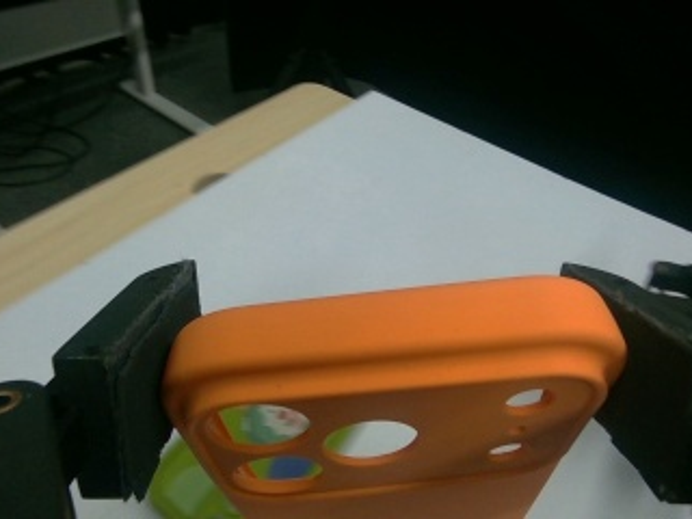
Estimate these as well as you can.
The spot at pixel [174, 392] from the spot at pixel [22, 303], distance, in m? Roughly is fine. Return JSON.
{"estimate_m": 0.32}

How far does the camera sit from the spot at pixel [269, 219], in m? Roughly is fine. Return JSON.
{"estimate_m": 0.41}

farther from camera: the spot at pixel [174, 392] or the spot at pixel [548, 174]? Return JSON.
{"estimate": "spot at pixel [548, 174]"}

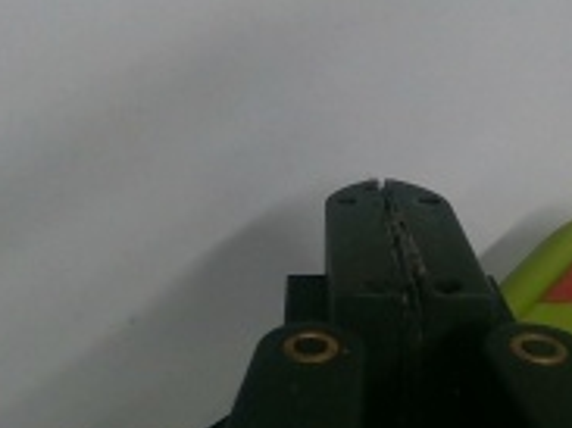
The spot at pixel [501, 17] from the spot at pixel [286, 257], distance, in m? Roughly is fine. Return JSON.
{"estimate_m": 0.07}

How far does the camera sit from the spot at pixel [139, 123], in m? Roughly is fine. Return JSON.
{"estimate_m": 0.13}

farther from camera: the spot at pixel [123, 110] or the spot at pixel [45, 413]? Return JSON.
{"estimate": "spot at pixel [123, 110]"}

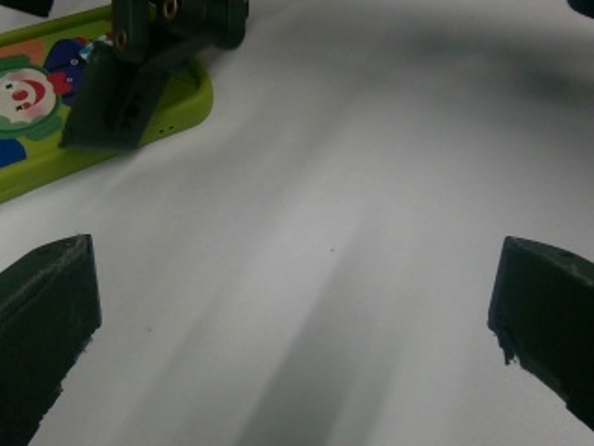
The spot at pixel [335, 419] from the spot at pixel [231, 32], distance, in m? Roughly is fine. Return JSON.
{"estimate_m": 0.13}

How far does the camera sit from the spot at pixel [231, 32], in m? Roughly is fine. Return JSON.
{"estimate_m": 0.13}

farther from camera: the spot at pixel [568, 298] or the spot at pixel [335, 419]? Return JSON.
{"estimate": "spot at pixel [335, 419]"}

